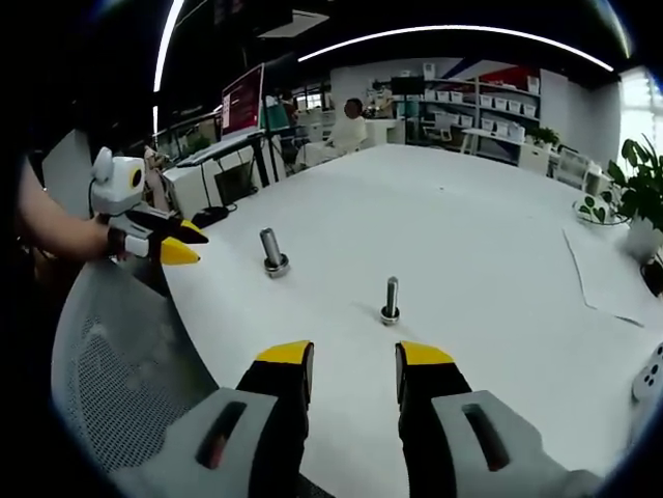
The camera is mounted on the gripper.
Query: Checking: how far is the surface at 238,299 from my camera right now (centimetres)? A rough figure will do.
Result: 27 cm
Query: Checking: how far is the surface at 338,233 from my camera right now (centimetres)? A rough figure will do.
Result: 38 cm
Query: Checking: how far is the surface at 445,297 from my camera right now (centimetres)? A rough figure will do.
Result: 24 cm
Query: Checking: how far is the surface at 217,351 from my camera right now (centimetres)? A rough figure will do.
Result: 20 cm
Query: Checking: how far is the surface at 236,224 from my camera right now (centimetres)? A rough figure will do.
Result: 46 cm
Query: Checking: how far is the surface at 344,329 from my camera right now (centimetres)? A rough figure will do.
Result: 22 cm
